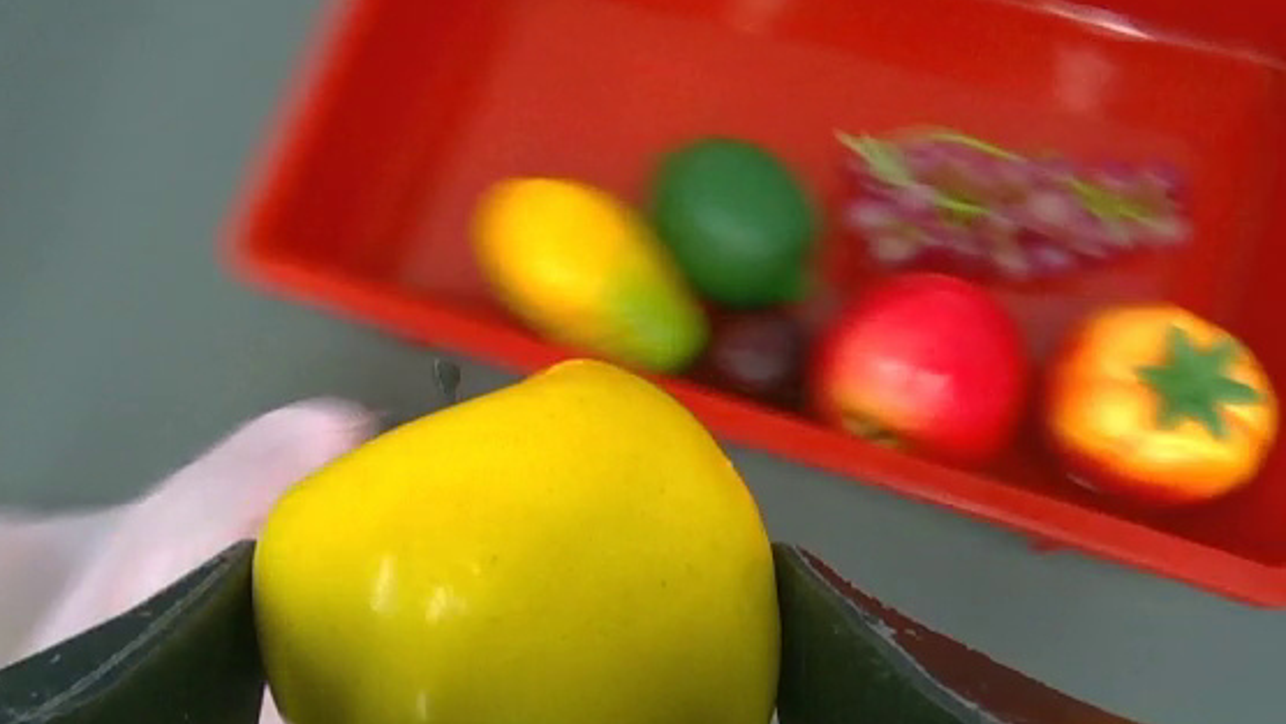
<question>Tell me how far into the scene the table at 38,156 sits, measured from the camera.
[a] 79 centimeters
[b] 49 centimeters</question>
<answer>b</answer>
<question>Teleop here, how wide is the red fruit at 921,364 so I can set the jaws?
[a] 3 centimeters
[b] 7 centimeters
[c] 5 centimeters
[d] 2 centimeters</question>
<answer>b</answer>
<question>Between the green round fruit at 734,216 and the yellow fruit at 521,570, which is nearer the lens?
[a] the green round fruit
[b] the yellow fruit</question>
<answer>b</answer>
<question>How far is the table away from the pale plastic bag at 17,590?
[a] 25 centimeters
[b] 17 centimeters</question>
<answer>a</answer>
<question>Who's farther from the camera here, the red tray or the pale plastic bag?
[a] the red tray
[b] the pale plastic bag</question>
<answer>a</answer>
